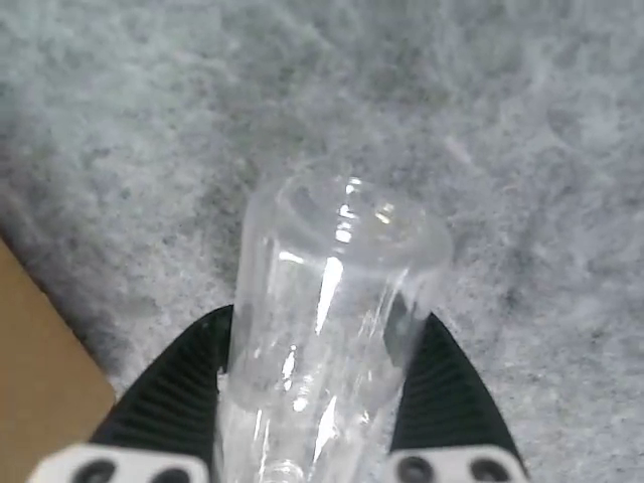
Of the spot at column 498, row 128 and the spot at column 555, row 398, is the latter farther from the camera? Yes
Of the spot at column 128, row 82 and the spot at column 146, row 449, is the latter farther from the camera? No
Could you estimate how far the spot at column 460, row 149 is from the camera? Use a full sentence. The distance from the camera to the spot at column 460, row 149 is 11.1 cm.
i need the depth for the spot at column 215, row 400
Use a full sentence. The spot at column 215, row 400 has a depth from the camera of 9.3 cm.
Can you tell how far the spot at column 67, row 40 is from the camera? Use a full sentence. The z-distance from the camera to the spot at column 67, row 40 is 9.9 cm.
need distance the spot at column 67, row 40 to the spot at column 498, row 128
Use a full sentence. From the spot at column 67, row 40 to the spot at column 498, row 128 it is 9.9 cm.
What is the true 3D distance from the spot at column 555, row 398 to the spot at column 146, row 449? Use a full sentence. Measured point to point, the spot at column 555, row 398 and the spot at column 146, row 449 are 12.9 cm apart.
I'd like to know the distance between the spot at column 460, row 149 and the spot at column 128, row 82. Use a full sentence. The Euclidean distance from the spot at column 460, row 149 to the spot at column 128, row 82 measures 7.9 cm.
